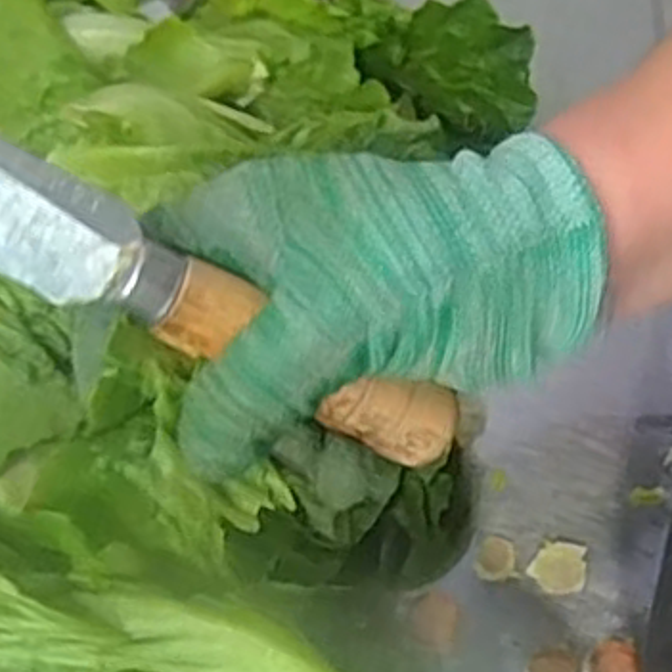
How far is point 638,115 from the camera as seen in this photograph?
275 millimetres

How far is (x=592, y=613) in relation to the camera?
44.3cm

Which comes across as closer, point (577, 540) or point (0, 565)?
point (0, 565)

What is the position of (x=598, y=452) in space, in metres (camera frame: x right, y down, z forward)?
(0.114, 0.051, 0.460)

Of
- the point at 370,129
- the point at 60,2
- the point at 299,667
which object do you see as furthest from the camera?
the point at 60,2

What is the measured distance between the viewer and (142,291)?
253 mm

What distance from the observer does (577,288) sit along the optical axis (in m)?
0.266

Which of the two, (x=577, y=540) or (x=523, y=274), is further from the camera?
(x=577, y=540)

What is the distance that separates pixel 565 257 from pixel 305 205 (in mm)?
64

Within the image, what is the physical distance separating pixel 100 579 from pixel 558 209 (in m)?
0.136

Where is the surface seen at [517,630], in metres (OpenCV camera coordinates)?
(0.077, 0.125, 0.448)

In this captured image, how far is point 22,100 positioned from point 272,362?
27.1 centimetres

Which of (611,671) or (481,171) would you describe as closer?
(481,171)

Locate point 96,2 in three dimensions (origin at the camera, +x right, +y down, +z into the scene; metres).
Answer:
(-0.109, -0.154, 0.532)

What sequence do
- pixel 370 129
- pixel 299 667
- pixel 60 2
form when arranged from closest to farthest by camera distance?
pixel 299 667 < pixel 370 129 < pixel 60 2

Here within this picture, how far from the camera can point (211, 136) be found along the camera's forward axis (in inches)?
16.99

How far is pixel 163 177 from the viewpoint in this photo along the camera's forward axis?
1.382ft

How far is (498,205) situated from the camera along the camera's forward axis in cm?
25.7

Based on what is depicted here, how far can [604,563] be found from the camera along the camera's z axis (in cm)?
44.6

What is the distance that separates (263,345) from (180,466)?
1.37 inches

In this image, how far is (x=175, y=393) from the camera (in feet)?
0.831

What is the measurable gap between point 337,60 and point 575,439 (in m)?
0.187

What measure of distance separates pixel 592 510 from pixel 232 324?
0.253m
